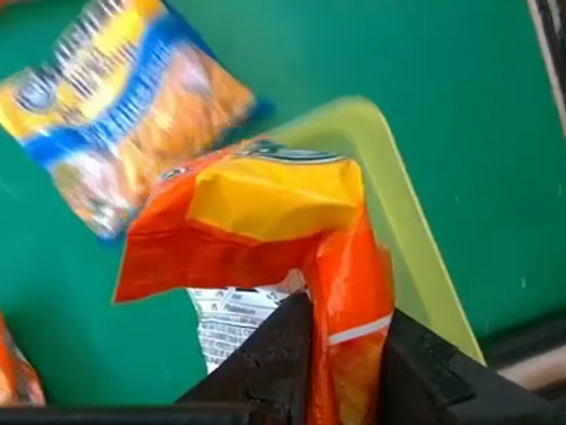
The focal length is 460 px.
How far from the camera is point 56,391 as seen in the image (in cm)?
31.9

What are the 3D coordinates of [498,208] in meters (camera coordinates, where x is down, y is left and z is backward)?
(-0.003, -0.150, -0.319)

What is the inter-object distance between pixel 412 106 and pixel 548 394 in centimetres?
23.3

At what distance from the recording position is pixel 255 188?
8.7 centimetres

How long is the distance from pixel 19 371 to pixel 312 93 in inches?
10.28

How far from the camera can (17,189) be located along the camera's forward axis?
304 millimetres

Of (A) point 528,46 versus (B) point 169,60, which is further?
(A) point 528,46

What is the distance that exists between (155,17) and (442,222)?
0.224 m

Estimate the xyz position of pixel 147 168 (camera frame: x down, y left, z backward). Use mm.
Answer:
(-26, 79, -274)

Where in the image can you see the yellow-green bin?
(409,216)

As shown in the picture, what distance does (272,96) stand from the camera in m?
0.304

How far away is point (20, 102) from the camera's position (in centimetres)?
27.3

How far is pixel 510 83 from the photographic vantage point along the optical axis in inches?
12.20

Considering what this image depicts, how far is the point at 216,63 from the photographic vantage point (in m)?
0.276

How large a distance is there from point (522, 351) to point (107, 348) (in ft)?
0.963

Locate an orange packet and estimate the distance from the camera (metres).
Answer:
(260,216), 0.088 metres

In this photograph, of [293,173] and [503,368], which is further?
[503,368]

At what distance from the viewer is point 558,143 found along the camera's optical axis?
316 millimetres

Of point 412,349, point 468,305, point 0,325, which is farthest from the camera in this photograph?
point 468,305
